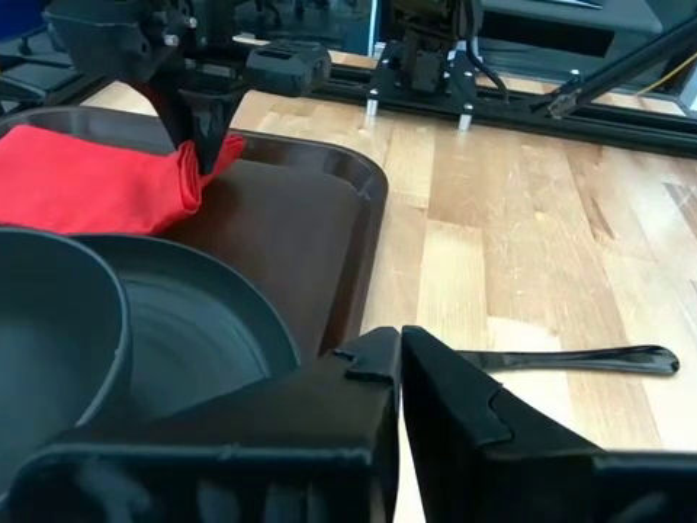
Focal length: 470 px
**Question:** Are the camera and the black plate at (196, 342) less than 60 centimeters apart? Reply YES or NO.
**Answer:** YES

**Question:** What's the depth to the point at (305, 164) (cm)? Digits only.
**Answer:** 43.7

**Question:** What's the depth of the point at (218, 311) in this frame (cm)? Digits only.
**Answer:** 27.8

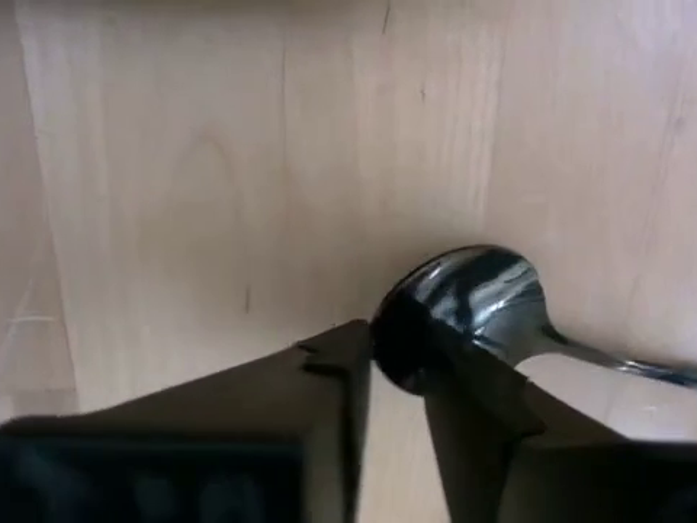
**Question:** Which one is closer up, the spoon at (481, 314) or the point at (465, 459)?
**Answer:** point at (465, 459)

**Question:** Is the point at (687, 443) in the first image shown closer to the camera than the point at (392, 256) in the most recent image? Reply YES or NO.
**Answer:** NO

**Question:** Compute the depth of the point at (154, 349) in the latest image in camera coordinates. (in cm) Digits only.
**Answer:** 9.6

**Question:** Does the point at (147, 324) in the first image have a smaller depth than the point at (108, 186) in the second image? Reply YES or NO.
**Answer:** NO

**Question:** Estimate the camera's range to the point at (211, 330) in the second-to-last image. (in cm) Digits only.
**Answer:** 27.2

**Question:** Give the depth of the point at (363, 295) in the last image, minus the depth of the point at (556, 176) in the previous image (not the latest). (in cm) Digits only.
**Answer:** -37.6

